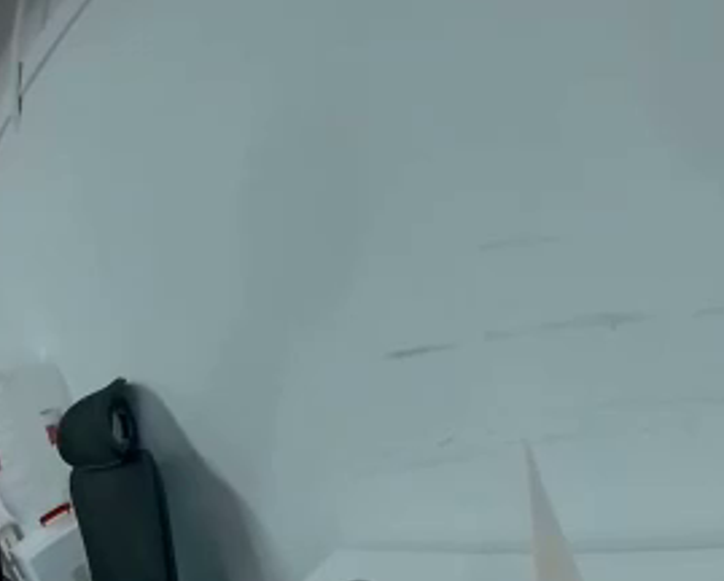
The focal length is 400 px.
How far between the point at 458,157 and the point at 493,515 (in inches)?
19.19

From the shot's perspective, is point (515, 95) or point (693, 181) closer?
point (693, 181)

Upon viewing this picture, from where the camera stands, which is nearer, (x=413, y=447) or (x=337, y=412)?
(x=413, y=447)

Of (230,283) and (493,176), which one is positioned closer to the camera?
(493,176)

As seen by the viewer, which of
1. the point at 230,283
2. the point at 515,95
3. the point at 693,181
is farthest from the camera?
the point at 230,283

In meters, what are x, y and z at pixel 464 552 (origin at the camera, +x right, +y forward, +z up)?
(0.128, 0.515, -0.386)

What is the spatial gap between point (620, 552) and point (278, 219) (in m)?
0.702

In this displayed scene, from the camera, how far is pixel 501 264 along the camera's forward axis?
0.493 metres

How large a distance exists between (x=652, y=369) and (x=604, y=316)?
0.291 feet

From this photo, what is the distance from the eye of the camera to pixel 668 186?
0.386 metres

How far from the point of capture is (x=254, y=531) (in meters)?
0.785

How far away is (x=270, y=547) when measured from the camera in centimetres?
76.6

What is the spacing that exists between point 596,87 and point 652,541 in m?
0.594

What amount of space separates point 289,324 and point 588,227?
0.455 metres

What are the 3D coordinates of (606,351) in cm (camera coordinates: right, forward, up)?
(28.0, 41.9, -5.7)

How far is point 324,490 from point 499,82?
0.656 m

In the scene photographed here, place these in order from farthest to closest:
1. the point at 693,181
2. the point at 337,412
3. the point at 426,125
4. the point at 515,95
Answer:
the point at 337,412 → the point at 426,125 → the point at 515,95 → the point at 693,181

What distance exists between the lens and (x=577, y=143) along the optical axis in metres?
0.446

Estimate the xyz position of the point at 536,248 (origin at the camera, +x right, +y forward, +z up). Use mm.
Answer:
(199, 469, 58)

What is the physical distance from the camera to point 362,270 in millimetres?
603

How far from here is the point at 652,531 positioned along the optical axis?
36.7 centimetres

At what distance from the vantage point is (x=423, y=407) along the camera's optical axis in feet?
1.820

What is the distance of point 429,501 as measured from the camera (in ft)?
1.821
